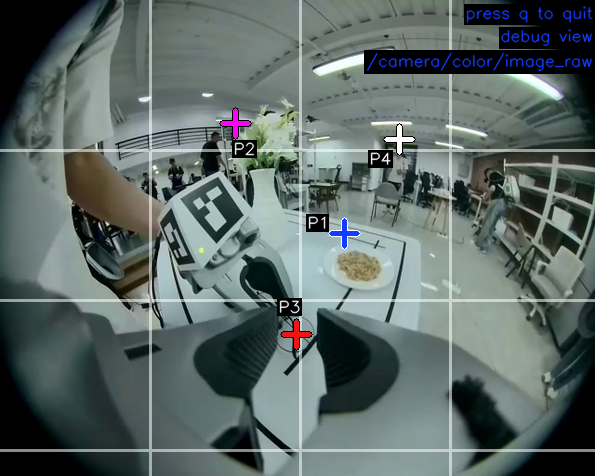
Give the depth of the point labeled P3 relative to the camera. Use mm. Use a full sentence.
The point labeled P3 sits 175 millimetres from the camera.
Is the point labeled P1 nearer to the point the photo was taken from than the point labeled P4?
yes
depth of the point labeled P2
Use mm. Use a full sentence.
The distance between the lens and the point labeled P2 is 1639 millimetres.
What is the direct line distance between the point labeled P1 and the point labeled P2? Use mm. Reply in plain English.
Straight-line distance, the point labeled P1 to the point labeled P2: 2388 millimetres.
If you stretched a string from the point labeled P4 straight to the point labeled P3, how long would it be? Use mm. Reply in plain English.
Straight-line distance, the point labeled P4 to the point labeled P3: 6323 millimetres.
